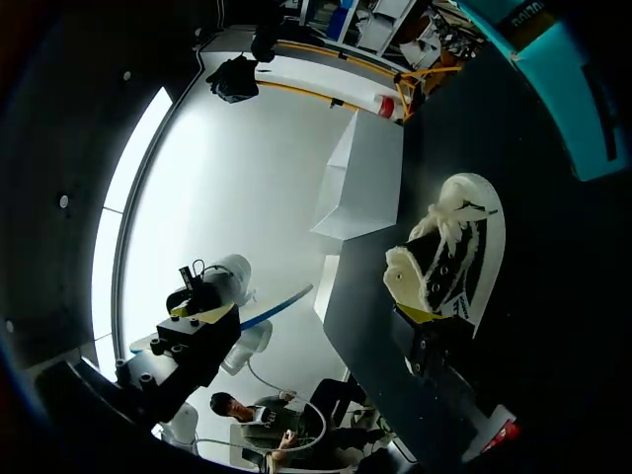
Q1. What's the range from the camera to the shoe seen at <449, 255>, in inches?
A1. Roughly 6.8 in

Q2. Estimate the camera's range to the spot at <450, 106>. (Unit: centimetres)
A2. Roughly 29.0 cm

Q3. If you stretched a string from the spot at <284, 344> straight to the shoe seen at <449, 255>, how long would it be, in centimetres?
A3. Roughly 168.3 cm

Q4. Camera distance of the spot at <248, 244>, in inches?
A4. Roughly 61.5 in

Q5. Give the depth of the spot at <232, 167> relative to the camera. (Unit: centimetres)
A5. Roughly 157.8 cm

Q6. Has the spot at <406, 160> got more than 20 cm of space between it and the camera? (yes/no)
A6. Yes

